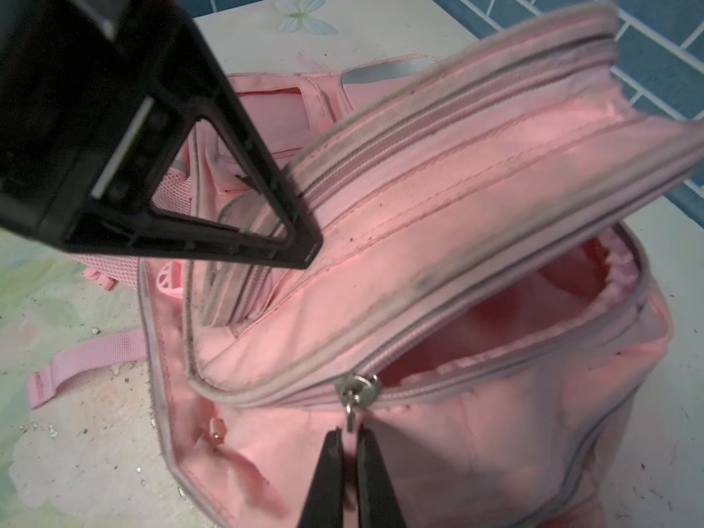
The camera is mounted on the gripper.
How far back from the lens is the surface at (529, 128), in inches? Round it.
Looks like 4 in.
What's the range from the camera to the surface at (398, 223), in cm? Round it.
Looks like 11 cm.
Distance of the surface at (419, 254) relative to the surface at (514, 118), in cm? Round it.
Somewhere around 6 cm.
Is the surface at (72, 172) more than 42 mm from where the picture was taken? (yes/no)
yes
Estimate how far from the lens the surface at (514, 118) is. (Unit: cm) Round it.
That's 11 cm.
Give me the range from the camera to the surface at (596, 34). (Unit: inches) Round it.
The surface at (596, 34) sits about 4 in away.
